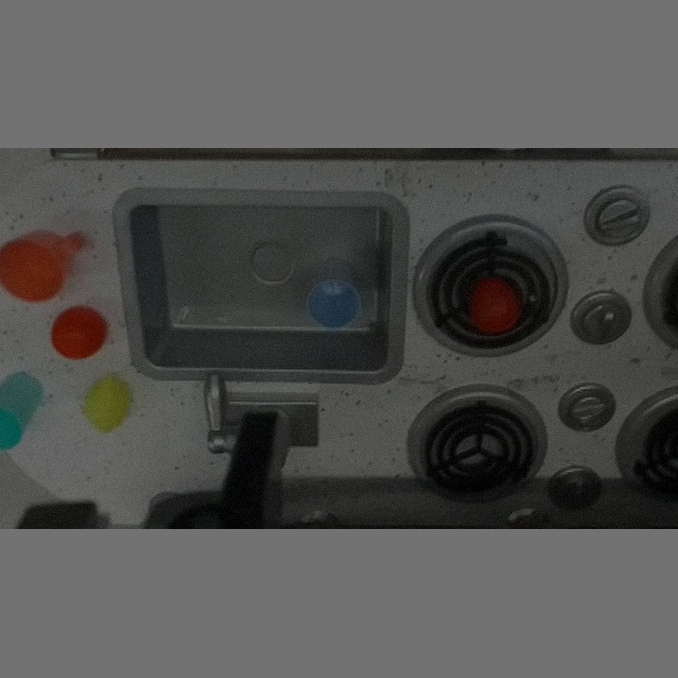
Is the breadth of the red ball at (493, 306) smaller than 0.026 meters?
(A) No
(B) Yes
A
